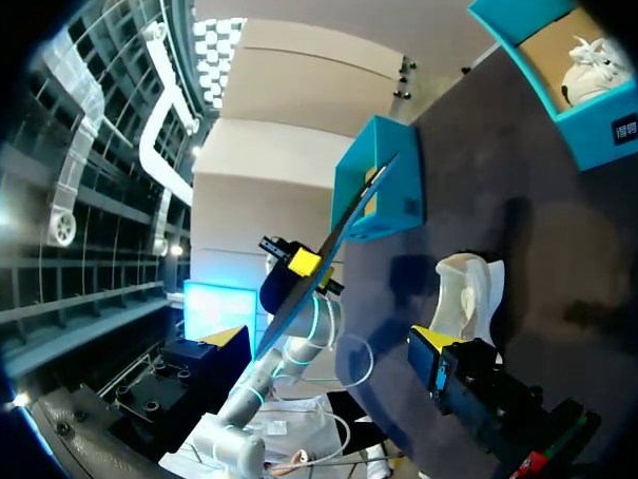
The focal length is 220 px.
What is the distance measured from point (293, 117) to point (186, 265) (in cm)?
622.5

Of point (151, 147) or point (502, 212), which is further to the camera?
point (151, 147)

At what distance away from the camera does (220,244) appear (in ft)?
6.239

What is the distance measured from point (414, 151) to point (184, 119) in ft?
21.953

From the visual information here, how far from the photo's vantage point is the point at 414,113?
179.4 cm

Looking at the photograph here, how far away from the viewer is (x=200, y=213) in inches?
69.01

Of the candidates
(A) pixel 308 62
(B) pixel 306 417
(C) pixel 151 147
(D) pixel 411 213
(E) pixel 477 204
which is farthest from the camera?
(C) pixel 151 147

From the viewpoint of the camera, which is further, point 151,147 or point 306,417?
point 151,147

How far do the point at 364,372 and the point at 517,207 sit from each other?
0.725 metres

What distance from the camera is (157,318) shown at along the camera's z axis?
5239 millimetres

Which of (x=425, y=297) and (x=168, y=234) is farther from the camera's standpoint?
(x=168, y=234)

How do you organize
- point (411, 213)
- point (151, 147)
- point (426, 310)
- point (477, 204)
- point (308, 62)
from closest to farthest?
1. point (477, 204)
2. point (426, 310)
3. point (411, 213)
4. point (308, 62)
5. point (151, 147)

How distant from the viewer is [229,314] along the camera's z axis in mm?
1658

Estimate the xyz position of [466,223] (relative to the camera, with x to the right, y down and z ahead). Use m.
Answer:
(0.294, -0.036, 0.374)

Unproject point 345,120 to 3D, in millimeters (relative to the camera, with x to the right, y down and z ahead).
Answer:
(266, -1269, 2122)

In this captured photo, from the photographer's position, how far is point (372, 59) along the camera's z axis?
1.736 meters

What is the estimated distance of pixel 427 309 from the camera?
456mm

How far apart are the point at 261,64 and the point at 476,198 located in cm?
226.9

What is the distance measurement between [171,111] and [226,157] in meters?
5.329

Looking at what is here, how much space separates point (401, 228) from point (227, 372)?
573 mm

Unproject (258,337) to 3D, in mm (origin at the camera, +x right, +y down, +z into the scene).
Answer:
(-529, 836, 1743)

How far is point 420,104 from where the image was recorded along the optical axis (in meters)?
1.708

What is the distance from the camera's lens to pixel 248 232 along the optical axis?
191.2 cm
